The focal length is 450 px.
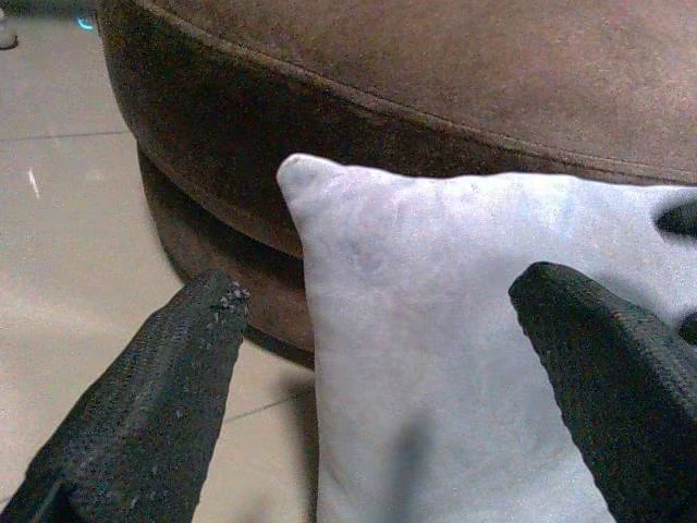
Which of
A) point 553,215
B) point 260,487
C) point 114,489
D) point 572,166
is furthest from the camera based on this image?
point 260,487

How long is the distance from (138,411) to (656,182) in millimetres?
314

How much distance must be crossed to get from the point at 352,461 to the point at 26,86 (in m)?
0.953

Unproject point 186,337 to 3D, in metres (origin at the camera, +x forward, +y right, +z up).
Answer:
(0.074, -0.028, -0.012)

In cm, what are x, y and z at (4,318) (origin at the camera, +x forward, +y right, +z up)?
(50.9, -40.1, -6.4)

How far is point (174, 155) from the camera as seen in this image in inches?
14.25

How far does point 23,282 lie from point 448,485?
1.854 feet

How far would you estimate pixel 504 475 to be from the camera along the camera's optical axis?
220mm

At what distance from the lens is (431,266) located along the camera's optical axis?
7.67 inches

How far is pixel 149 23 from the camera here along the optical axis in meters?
0.298

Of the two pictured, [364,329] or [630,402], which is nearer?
[630,402]

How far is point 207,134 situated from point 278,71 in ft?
0.280

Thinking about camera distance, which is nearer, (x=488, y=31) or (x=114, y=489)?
(x=114, y=489)

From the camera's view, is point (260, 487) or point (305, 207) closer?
point (305, 207)

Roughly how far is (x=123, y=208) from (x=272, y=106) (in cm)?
48.1

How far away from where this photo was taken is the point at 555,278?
90mm

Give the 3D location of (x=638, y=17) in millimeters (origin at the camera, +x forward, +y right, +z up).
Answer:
(302, 195, 168)

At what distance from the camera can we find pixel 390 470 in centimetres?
22.3

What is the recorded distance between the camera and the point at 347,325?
8.05 inches

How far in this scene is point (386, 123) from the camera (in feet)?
0.859

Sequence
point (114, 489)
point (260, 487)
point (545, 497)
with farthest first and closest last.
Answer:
point (260, 487), point (545, 497), point (114, 489)

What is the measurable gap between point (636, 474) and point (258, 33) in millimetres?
279

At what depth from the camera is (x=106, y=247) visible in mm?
605
